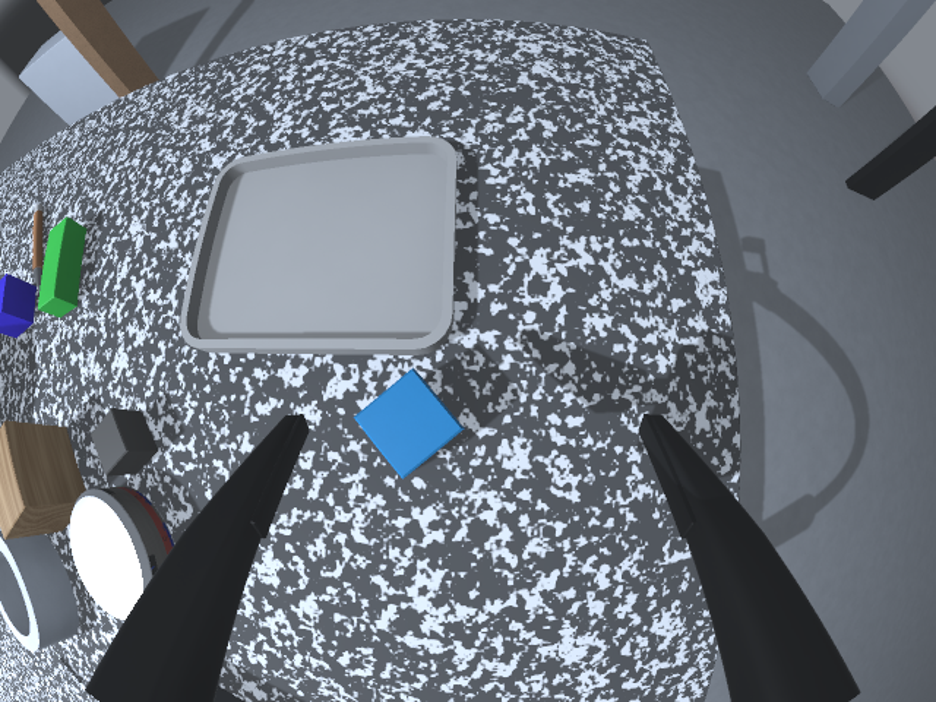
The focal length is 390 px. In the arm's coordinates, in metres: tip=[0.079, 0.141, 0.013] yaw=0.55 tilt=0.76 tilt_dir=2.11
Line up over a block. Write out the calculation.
Block: pixel (408, 423)
Going straight down, the gripper lands at: (471, 427)
Error right in the picture ≈ -0.026 m
Error up in the picture ≈ 0.002 m
Picture right, in the arm's axes = (cos(yaw), sin(yaw)) = (cos(0.55), sin(0.55)) = (0.853, 0.523)
Picture up, in the arm's axes = (-sin(yaw), cos(yaw)) = (-0.523, 0.853)
Move = error right · picture right + error up · picture up = -0.026 · (0.853, 0.523) + 0.002 · (-0.523, 0.853) = (-0.023, -0.012) m
Goal = tip + move = (0.079, 0.141) + (-0.023, -0.012) = (0.056, 0.129) m
Distance to move = √((-0.023)² + (-0.012)²) = 0.026 m
Already lined up (within 0.02 m)? 0.026 ≥ 0.02, so no
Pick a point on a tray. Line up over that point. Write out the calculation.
Tray: pixel (328, 252)
Going straight down, the gripper lands at: (471, 427)
Error right in the picture ≈ -0.080 m
Error up in the picture ≈ 0.092 m
Picture right, in the arm's axes = (cos(yaw), sin(yaw)) = (cos(0.55), sin(0.55)) = (0.853, 0.523)
Picture up, in the arm's axes = (-sin(yaw), cos(yaw)) = (-0.523, 0.853)
Move = error right · picture right + error up · picture up = -0.080 · (0.853, 0.523) + 0.092 · (-0.523, 0.853) = (-0.116, 0.037) m
Goal = tip + move = (0.079, 0.141) + (-0.116, 0.037) = (-0.037, 0.178) m
Distance to move = √((-0.116)² + 0.037²) = 0.122 m
Already lined up (within 0.02 m)? 0.122 ≥ 0.02, so no
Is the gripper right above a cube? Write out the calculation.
Cube: pixel (123, 442)
Going straight down, the gripper lands at: (471, 427)
Error right in the picture ≈ -0.193 m
Error up in the picture ≈ -0.020 m
Picture right, in the arm's axes = (cos(yaw), sin(yaw)) = (cos(0.55), sin(0.55)) = (0.853, 0.523)
Picture up, in the arm's axes = (-sin(yaw), cos(yaw)) = (-0.523, 0.853)
Move = error right · picture right + error up · picture up = -0.193 · (0.853, 0.523) + (-0.020) · (-0.523, 0.853) = (-0.154, -0.118) m
Goal = tip + move = (0.079, 0.141) + (-0.154, -0.118) = (-0.075, 0.023) m
Distance to move = √((-0.154)² + (-0.118)²) = 0.194 m
Lined up (within 0.02 m)? 0.194 ≥ 0.02, so no
